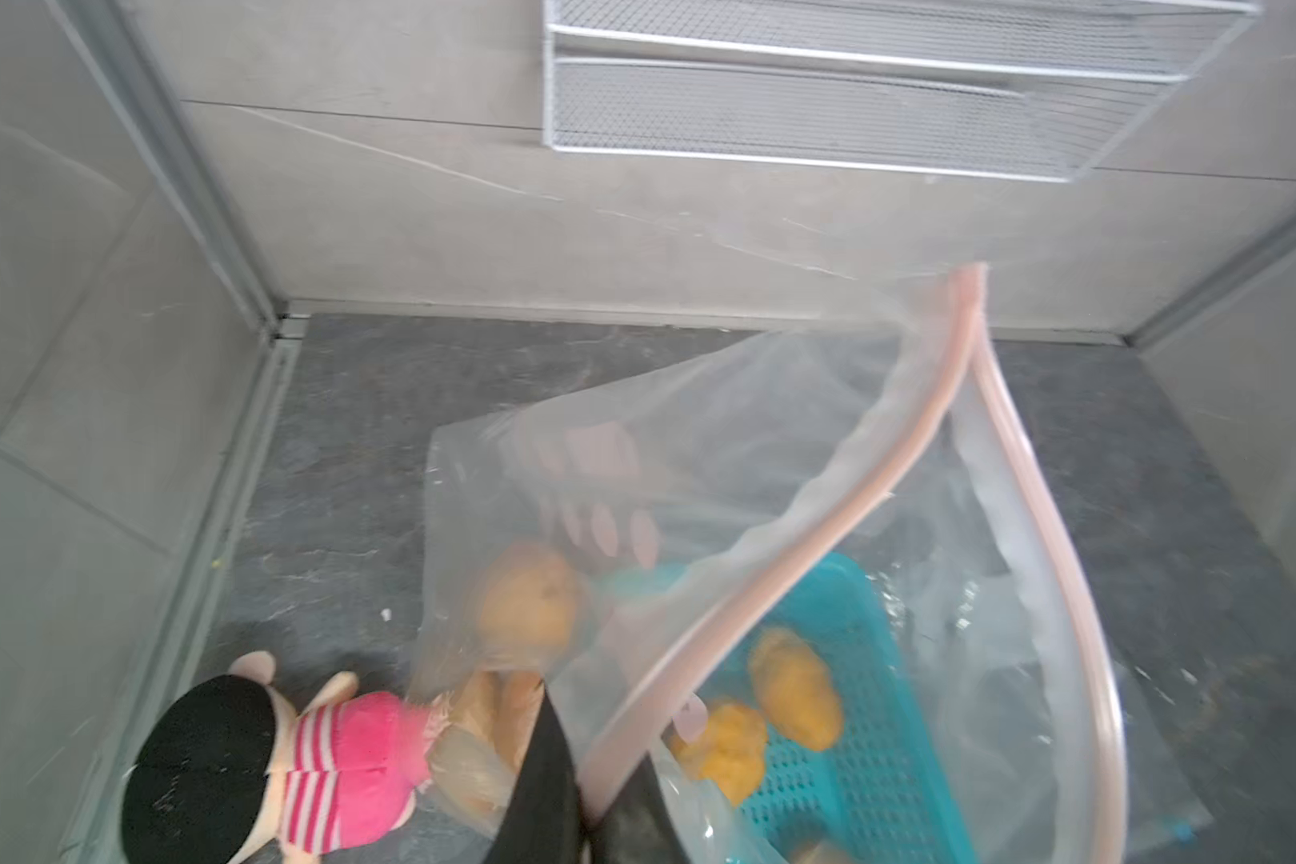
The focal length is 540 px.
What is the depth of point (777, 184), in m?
0.57
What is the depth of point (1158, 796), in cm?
46.3
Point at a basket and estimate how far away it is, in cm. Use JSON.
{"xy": [864, 794], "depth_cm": 40.5}
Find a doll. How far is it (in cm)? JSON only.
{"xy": [246, 774], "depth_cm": 36.4}
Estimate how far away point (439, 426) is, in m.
0.59
